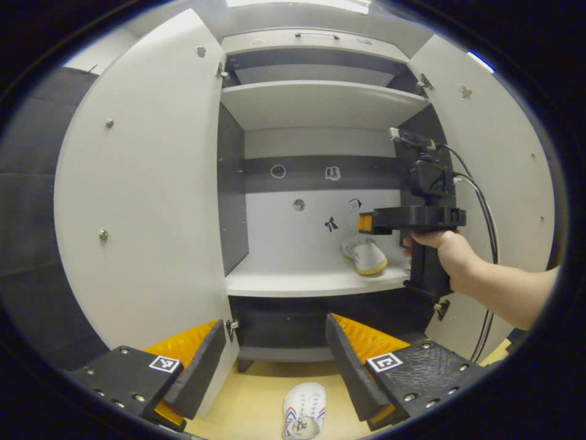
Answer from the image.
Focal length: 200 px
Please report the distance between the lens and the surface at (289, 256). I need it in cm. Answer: 55.0 centimetres
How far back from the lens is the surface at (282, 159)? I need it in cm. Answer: 52.5 centimetres
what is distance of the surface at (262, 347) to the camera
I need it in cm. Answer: 36.4 centimetres
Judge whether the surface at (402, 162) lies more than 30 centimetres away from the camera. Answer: Yes
